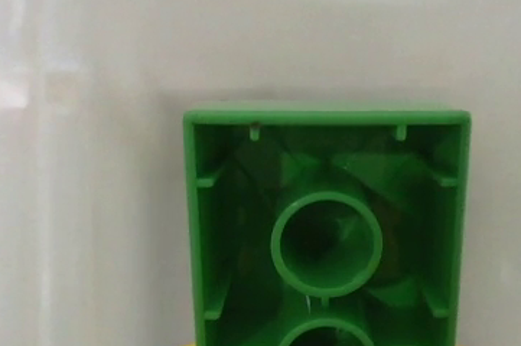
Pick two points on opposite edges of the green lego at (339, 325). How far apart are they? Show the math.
True span ≈ 3.2 cm
Edge pixels: (196, 325), (455, 325)
Span in the image = 455 − 196 = 259 px
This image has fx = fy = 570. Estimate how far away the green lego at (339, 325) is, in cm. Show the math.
Distance = focal length × true span / span in the image = 570 × 3.2 / 259 = 7.0 cm
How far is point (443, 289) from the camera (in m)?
0.070
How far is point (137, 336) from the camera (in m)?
0.155
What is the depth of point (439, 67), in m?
0.160
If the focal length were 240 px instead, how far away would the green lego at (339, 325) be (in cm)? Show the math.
Distance = focal length × true span / span in the image = 240 × 3.2 / 259 = 3.0 cm
